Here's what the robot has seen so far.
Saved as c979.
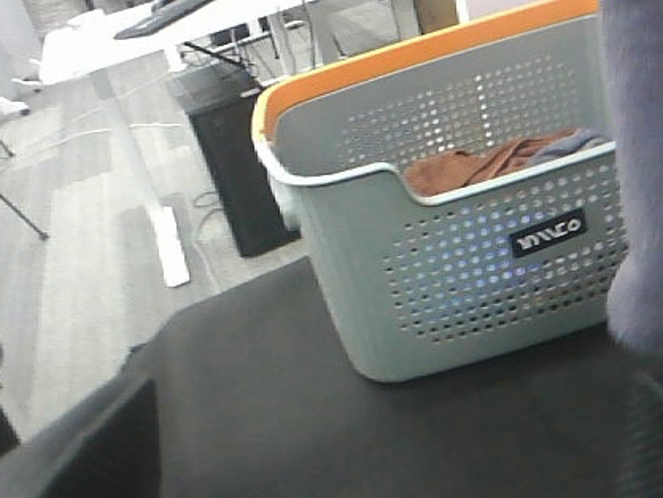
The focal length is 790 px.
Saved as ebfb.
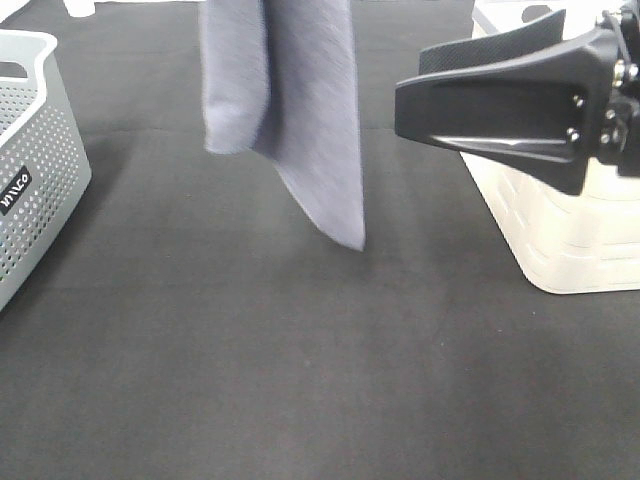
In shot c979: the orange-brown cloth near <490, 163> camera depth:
31 inches
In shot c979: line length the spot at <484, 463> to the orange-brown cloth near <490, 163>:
14 inches
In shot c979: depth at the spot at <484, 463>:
21 inches
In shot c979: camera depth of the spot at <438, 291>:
23 inches
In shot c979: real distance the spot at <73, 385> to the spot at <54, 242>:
38 inches
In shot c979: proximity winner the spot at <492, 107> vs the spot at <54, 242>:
the spot at <492, 107>
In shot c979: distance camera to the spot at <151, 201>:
102 inches
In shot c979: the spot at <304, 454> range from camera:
23 inches
